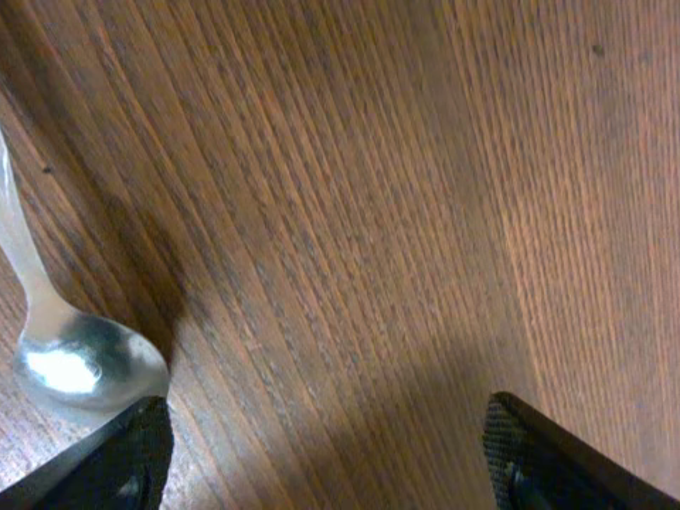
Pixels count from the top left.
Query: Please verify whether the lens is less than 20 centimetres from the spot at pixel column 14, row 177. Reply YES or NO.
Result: YES
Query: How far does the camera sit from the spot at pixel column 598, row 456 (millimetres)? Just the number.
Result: 67
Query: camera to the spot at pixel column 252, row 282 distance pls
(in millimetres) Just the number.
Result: 116
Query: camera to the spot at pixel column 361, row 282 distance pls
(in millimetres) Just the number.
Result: 125
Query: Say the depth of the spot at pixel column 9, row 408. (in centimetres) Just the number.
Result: 10.5
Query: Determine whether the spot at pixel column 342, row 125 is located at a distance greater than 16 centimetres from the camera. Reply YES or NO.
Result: NO
